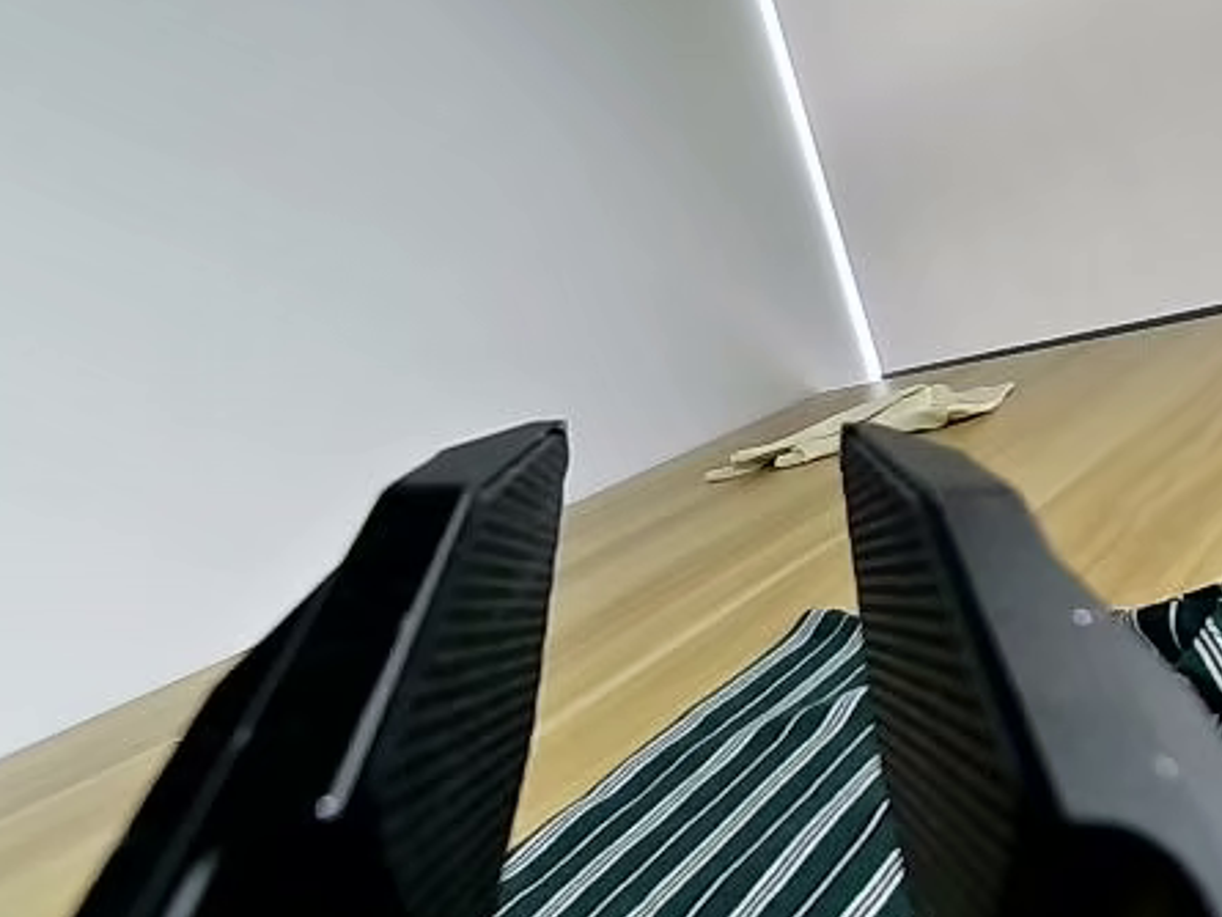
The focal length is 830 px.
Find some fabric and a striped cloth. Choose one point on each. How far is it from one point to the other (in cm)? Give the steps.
Fabric: pixel (921, 407), depth ≈ 84.7 cm
Striped cloth: pixel (742, 833), depth ≈ 27.9 cm
Offset in the image plane ≈ 23.8 cm
Depth offset = 84.7 − 27.9 = 56.8 cm
Distance = √(offset in the image plane² + depth offset²) = √(23.8² + 56.8²) = 61.6 cm
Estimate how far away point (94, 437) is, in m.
0.631
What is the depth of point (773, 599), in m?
0.467
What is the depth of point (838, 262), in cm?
117.2
